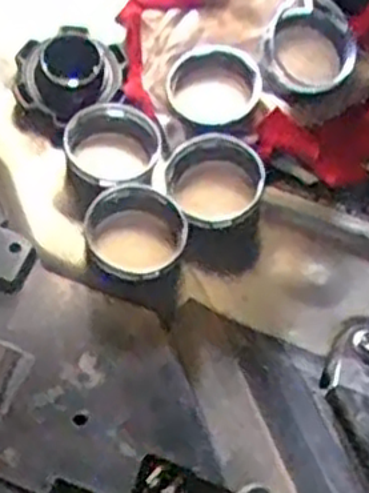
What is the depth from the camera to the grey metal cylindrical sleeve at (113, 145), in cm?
45.7
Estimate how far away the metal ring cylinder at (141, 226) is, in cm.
42.5
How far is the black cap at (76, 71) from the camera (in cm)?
48.5
